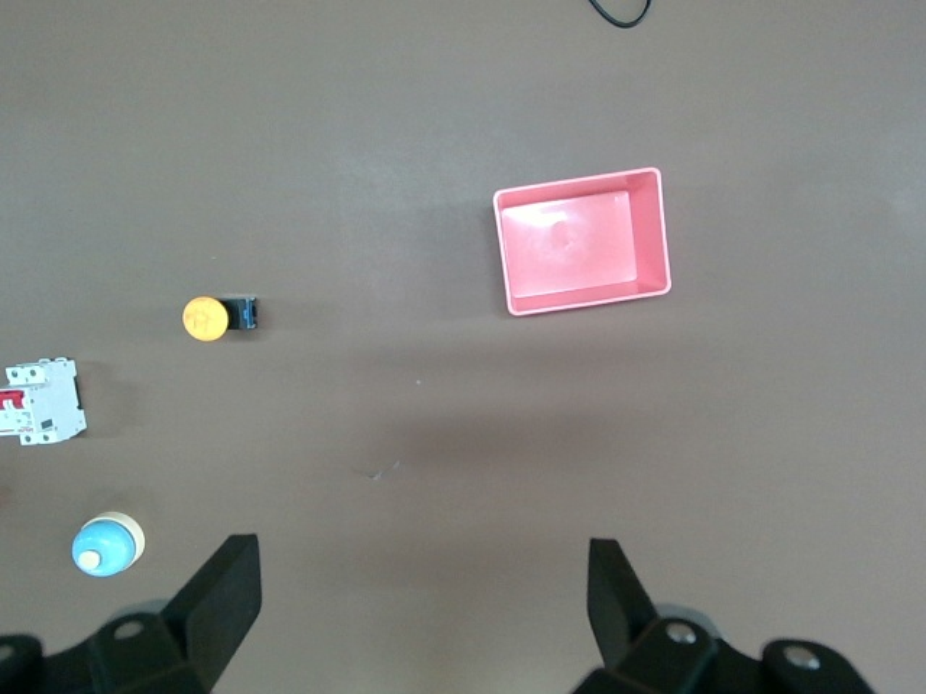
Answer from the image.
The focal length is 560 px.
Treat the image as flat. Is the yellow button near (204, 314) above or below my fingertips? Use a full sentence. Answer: The yellow button near (204, 314) appears above the fingertips in the image.
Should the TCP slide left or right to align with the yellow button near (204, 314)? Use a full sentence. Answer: Horizontally, the yellow button near (204, 314) is offset from the gripper to the left.
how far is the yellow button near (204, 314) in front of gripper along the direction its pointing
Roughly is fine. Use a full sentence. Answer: Depth-wise, along the approach, the yellow button near (204, 314) lies in front of the fingers by 33 cm.
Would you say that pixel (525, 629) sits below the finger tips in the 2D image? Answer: Yes.
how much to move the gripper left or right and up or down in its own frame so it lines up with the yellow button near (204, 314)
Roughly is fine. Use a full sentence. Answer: The sideways and vertical offset from the gripper's axis to the yellow button near (204, 314) is 21 cm left and 5 cm up.
